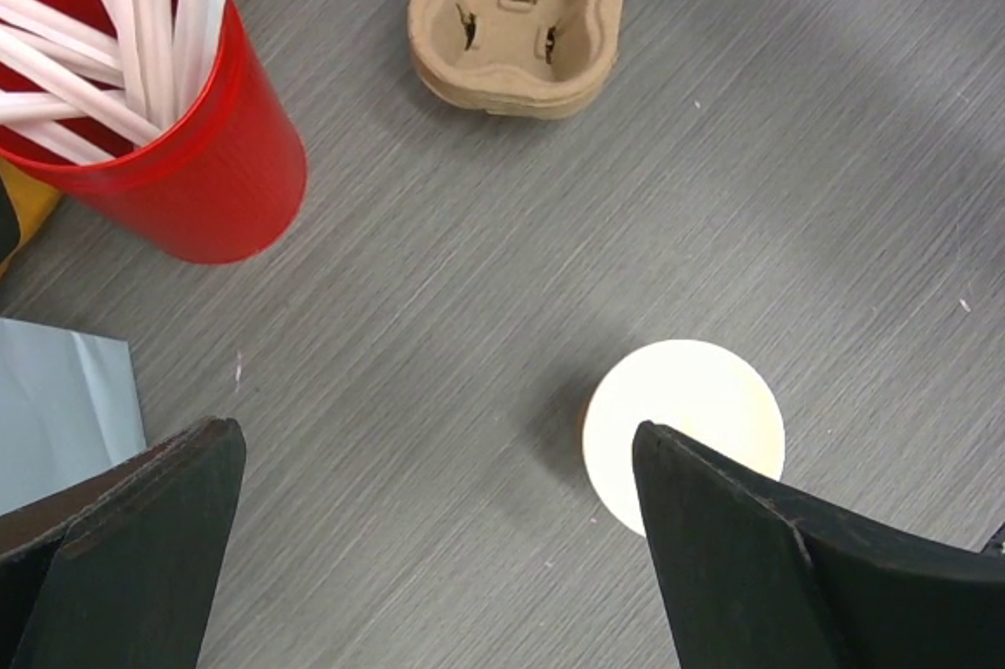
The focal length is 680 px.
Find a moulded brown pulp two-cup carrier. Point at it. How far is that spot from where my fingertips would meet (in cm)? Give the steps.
Where the fingertips would meet: pixel (436, 433), depth ≈ 14.9 cm
Moulded brown pulp two-cup carrier: pixel (513, 9), depth ≈ 37.7 cm
Forward = object depth - fingertip depth = 37.7 - 14.9 = 22.8 cm
Right of the fingertips ≈ 3.8 cm
Down from the fingertips ≈ -20.8 cm
Total distance = sqrt(forward^2 + right^2 + down^2) = sqrt(22.8^2 + 3.8^2 + (-20.8)^2) = 31.1 cm
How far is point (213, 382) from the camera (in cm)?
38.2
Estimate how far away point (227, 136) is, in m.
0.27
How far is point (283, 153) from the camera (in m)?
0.34
